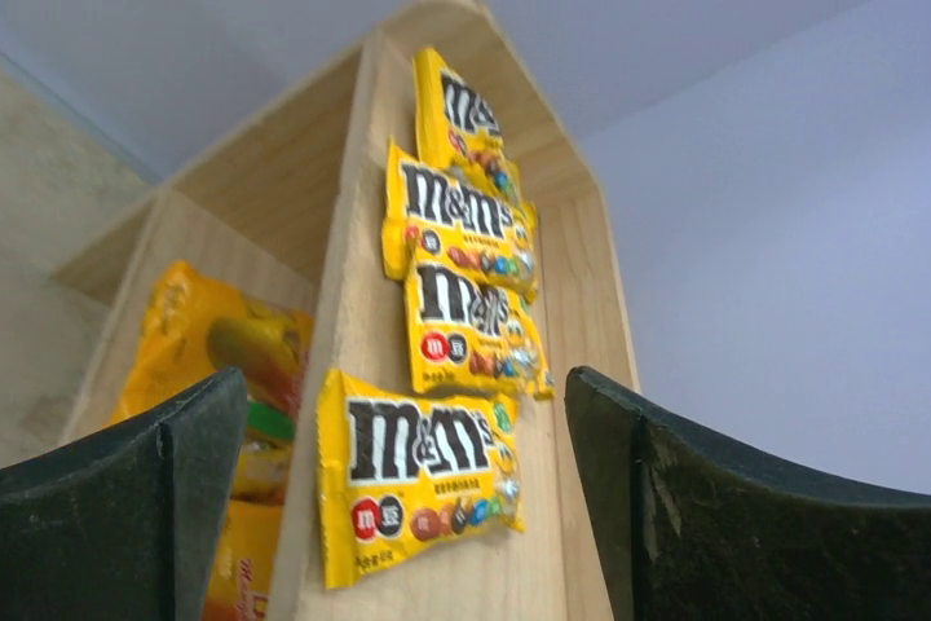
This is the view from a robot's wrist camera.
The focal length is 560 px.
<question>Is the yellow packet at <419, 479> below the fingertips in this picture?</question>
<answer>Yes.</answer>
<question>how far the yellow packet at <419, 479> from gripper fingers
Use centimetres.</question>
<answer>It measures 5.6 centimetres.</answer>
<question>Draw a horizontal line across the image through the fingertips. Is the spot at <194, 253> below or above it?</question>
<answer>In the image, the spot at <194, 253> is above the fingertips.</answer>
